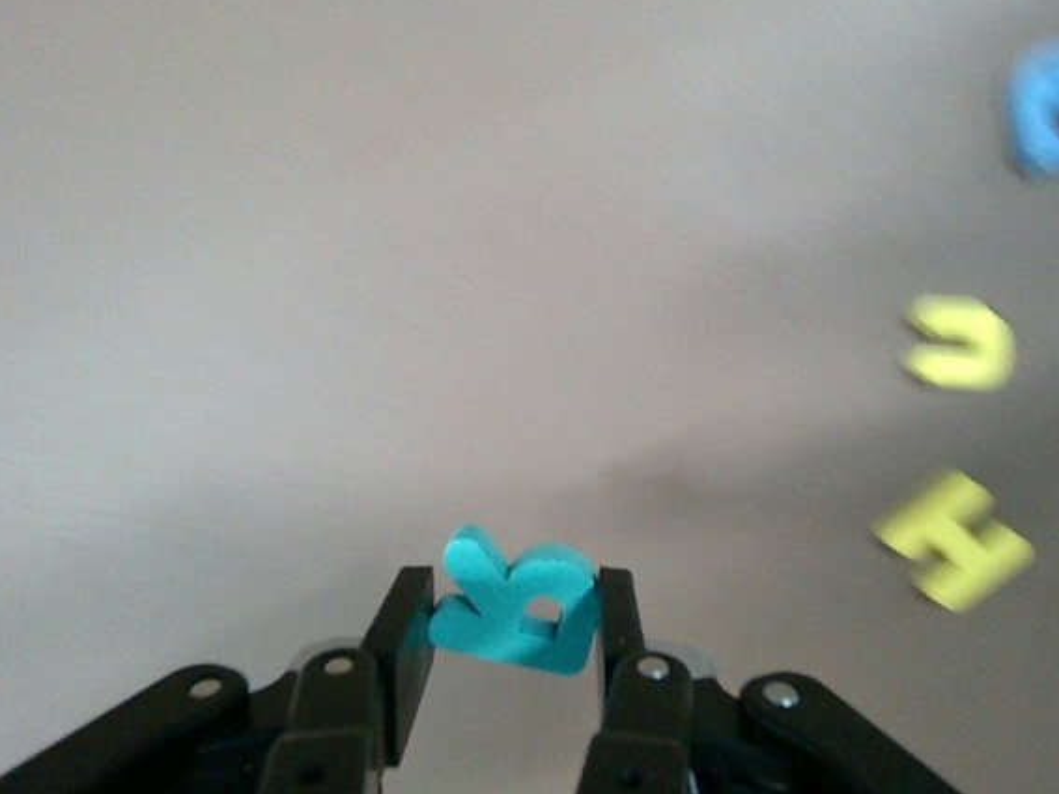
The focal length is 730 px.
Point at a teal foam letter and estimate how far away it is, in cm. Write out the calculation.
Pixel: (512, 604)
Endpoints: (505, 664), (529, 549)
Apparent size = sqrt((529 - 505)^2 + (664 - 549)^2) = 117 px
True size: about 2.4 cm
Depth = focal length * true size / apparent size = 730 * 2.4 / 117 = 15.0 cm
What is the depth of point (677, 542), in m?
0.228
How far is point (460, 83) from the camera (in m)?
0.225
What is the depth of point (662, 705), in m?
0.107
